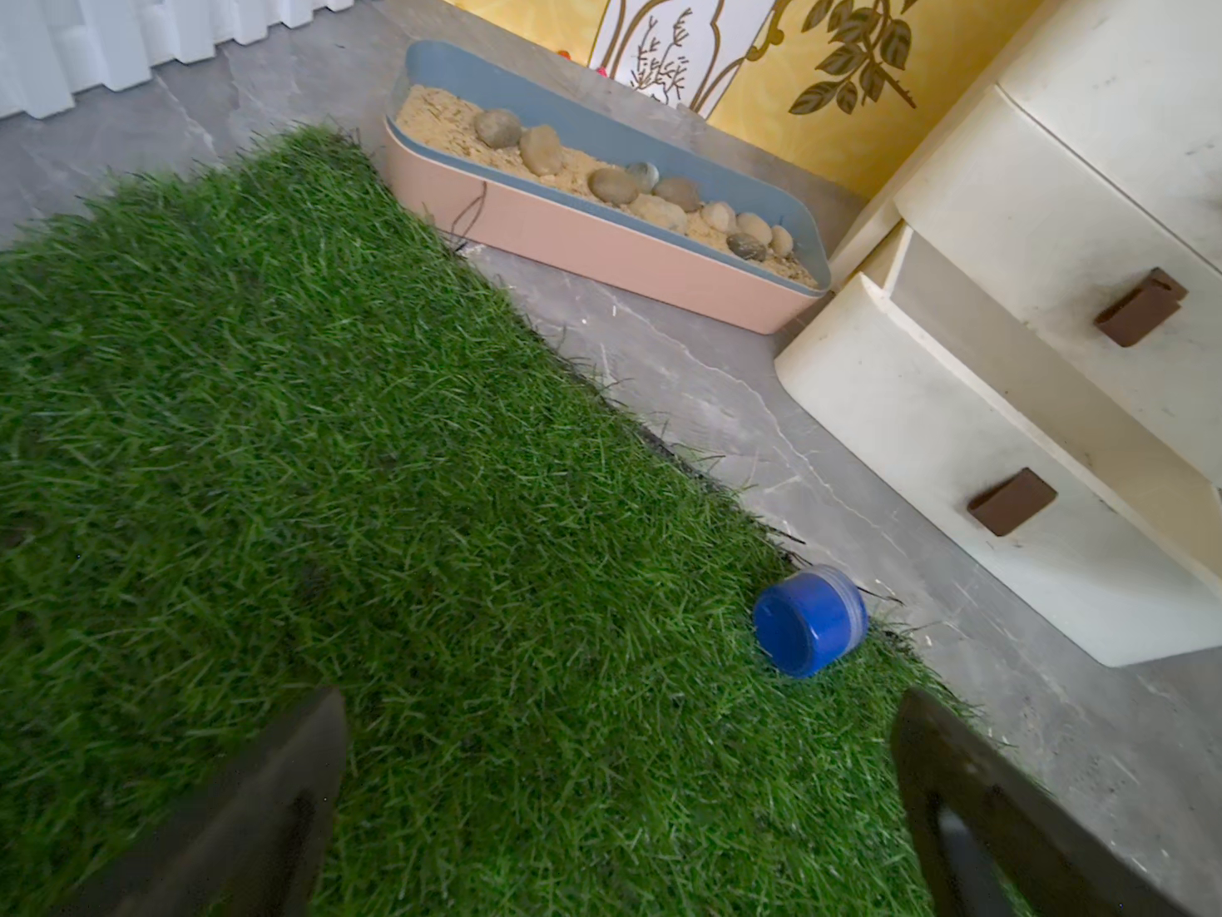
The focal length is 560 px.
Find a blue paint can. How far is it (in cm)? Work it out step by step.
Pixel: (808, 610)
Edges: (763, 649), (856, 588)
Apparent size = √((856 − 763)² + (649 − 588)²) = 111 px
Actual size ≈ 4.4 cm
Distance from the camera = focal length × actual size / apparent size = 560 × 4.4 / 111 = 22.2 cm
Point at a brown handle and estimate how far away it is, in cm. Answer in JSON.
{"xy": [1024, 495], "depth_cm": 29.2}
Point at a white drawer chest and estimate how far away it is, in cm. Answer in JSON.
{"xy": [1085, 322], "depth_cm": 32.6}
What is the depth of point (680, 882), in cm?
17.5
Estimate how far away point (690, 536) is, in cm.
24.5
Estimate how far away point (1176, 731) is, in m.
0.328
